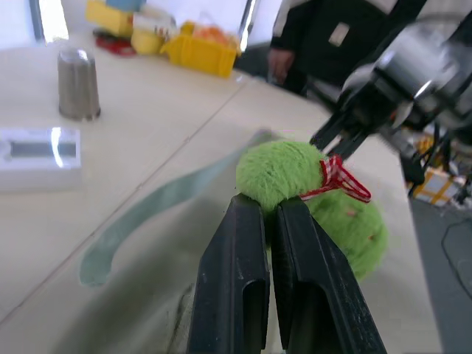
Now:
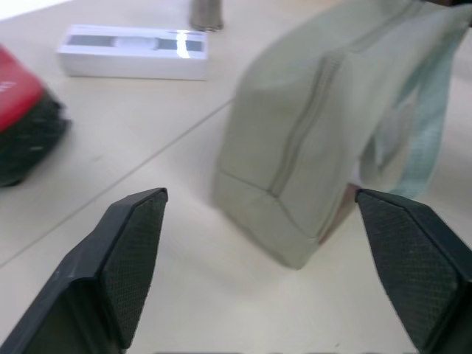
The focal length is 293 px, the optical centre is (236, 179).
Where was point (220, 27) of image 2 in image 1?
[97, 115]
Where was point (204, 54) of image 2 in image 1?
[78, 159]
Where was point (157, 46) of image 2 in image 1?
[11, 154]
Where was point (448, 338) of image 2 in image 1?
on the gripper
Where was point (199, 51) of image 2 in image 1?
[73, 156]
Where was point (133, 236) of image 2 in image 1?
on the gripper
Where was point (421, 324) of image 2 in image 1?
on the gripper
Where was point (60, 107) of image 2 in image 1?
out of view
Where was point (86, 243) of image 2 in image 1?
on the gripper
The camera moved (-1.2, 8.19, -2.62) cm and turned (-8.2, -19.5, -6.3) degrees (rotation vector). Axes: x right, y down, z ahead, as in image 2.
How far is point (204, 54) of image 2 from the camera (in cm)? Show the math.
In image 1: (78, 159)
Lens distortion: small
With the camera's turn undone = (78, 159) rotated by (8.2, 19.5, 6.3) degrees = (193, 110)
Shift in y = 110 - 54 = 56 px
Pixels from centre = 110 - 179 = -69 px
Depth = (focal length * move down - pixels from centre * move ahead) / shift = (293 * 8.19 - (-69) * (-2.62)) / 56 = (2399.67 - 180.78) / 56 = 2218.89 / 56 = 39.6 cm
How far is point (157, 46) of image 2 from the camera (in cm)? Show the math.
In image 1: (11, 154)
Lens distortion: small
With the camera's turn undone = (11, 154) rotated by (8.2, 19.5, 6.3) degrees = (143, 102)
Shift in y = 102 - 46 = 56 px
Pixels from centre = 102 - 179 = -77 px
Depth = (focal length * move down - pixels from centre * move ahead) / shift = (293 * 8.19 - (-77) * (-2.62)) / 56 = (2399.67 - 201.74) / 56 = 2197.93 / 56 = 39.2 cm
